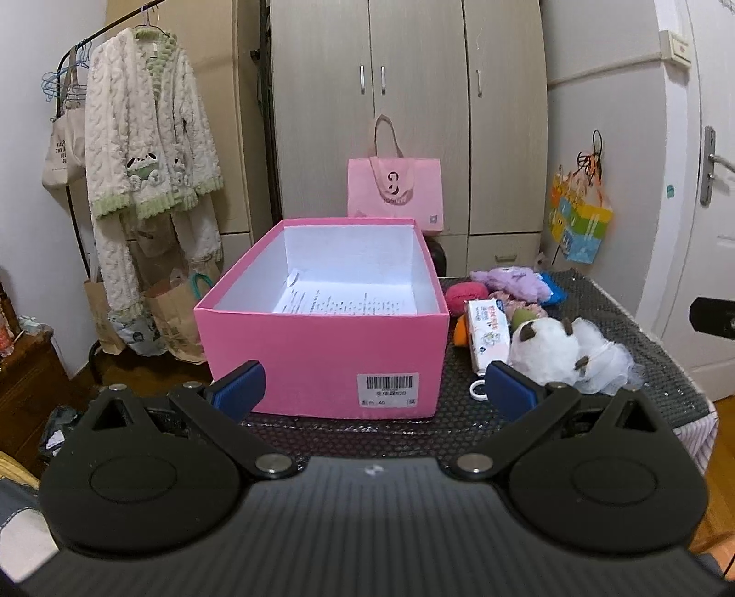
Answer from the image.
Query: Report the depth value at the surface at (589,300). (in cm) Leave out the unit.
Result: 46.6
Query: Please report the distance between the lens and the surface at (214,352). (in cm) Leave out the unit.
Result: 26.7
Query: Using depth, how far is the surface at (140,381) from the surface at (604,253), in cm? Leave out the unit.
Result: 182.8
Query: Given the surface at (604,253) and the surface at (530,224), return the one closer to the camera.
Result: surface at (604,253)
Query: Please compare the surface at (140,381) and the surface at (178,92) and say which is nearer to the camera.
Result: surface at (178,92)
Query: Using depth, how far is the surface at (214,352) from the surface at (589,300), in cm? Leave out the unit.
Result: 52.1
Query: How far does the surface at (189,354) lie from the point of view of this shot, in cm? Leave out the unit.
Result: 112.3
